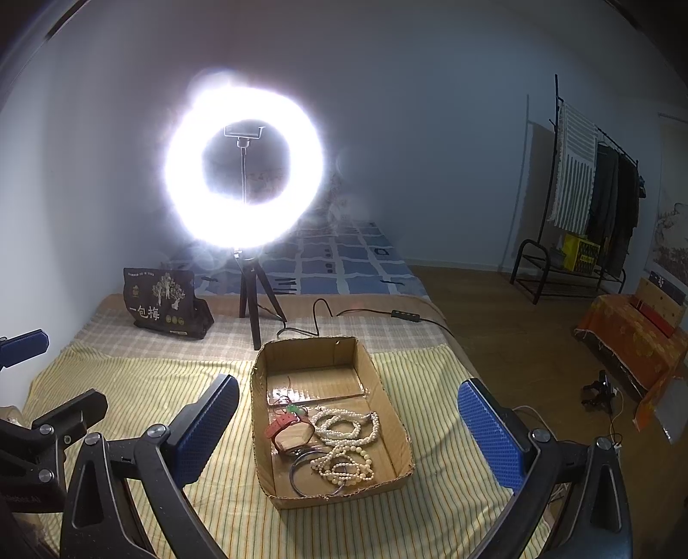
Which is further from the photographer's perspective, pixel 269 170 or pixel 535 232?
pixel 535 232

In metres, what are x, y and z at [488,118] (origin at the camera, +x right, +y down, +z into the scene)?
(1.033, -1.302, 1.379)

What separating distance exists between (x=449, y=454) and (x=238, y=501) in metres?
0.30

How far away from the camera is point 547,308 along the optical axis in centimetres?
145.6

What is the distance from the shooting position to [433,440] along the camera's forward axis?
0.34 m

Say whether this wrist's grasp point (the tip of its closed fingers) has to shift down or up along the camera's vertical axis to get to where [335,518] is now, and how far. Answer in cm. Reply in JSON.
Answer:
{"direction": "down", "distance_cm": 22.1}

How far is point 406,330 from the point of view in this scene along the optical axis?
1.936ft

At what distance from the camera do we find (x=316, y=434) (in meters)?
0.34

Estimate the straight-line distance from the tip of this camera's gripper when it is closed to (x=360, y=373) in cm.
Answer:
32.1

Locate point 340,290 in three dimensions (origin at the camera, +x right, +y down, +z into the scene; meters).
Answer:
(-0.014, -0.027, 0.781)

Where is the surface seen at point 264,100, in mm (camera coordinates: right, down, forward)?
(-132, -321, 326)

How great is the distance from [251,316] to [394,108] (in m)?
1.61

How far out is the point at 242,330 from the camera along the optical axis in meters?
0.55

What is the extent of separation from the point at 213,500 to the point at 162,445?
0.30 meters

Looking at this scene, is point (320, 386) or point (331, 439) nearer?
point (331, 439)

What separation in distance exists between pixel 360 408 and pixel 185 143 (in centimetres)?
52.8

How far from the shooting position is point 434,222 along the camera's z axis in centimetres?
179.3

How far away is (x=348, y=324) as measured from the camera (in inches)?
23.65

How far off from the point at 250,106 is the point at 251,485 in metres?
0.55

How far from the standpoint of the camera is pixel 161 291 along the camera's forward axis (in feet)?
1.56

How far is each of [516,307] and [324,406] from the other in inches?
61.34

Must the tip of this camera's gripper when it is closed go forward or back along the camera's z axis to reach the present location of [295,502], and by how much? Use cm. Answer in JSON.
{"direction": "forward", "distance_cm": 8.7}

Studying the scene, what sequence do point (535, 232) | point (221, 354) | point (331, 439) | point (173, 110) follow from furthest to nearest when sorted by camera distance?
1. point (535, 232)
2. point (173, 110)
3. point (221, 354)
4. point (331, 439)

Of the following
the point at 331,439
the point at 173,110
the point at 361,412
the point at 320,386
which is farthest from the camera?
the point at 173,110

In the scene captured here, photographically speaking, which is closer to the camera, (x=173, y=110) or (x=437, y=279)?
(x=173, y=110)

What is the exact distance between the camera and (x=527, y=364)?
976mm

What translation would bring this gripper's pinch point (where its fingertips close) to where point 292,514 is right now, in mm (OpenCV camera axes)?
(-64, 218, 103)
